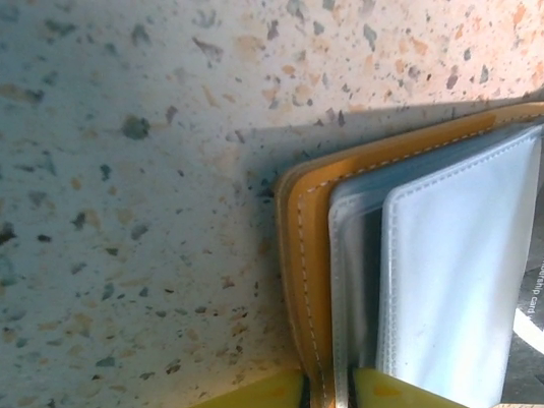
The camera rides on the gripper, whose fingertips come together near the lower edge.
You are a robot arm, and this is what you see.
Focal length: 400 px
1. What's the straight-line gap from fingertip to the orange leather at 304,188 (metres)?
0.050 metres
